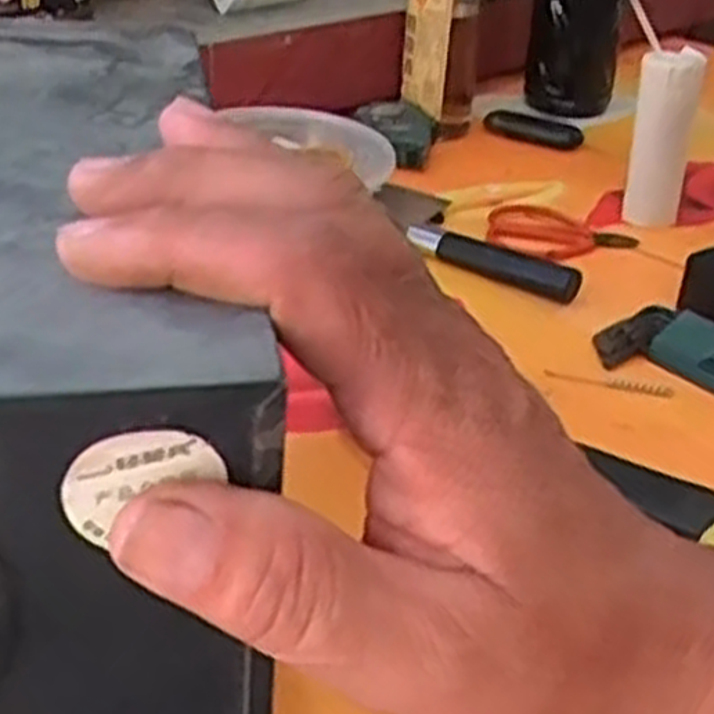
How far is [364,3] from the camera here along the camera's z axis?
35.66 inches

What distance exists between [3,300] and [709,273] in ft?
1.755

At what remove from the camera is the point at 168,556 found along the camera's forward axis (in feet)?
0.603

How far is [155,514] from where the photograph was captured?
0.183 metres

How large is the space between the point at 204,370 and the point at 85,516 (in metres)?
0.034

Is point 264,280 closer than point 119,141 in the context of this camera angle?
Yes

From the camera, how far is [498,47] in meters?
1.017

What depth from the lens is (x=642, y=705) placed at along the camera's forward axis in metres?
0.219

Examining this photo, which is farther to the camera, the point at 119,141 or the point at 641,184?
the point at 641,184

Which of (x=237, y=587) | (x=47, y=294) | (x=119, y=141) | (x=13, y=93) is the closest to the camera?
(x=237, y=587)

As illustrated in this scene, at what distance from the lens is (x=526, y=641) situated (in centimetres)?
20.0

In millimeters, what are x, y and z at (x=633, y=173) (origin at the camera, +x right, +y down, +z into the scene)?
(202, -134, 799)

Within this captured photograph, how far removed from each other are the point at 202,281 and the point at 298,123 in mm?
522

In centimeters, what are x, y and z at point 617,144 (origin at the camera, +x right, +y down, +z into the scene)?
(21.8, -17.8, 91.2)

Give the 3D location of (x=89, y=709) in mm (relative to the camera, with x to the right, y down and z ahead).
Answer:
(-53, 69, 225)

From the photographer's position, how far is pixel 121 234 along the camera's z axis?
0.671ft

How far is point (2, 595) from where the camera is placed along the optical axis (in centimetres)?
19.9

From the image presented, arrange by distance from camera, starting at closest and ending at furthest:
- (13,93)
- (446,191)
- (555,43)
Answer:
(13,93)
(446,191)
(555,43)

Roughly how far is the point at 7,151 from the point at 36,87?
0.171ft

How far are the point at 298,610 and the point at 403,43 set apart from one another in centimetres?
77.6

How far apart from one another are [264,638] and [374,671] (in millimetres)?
20

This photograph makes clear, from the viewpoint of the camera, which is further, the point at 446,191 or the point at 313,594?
the point at 446,191

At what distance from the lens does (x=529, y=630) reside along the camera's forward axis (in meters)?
0.200
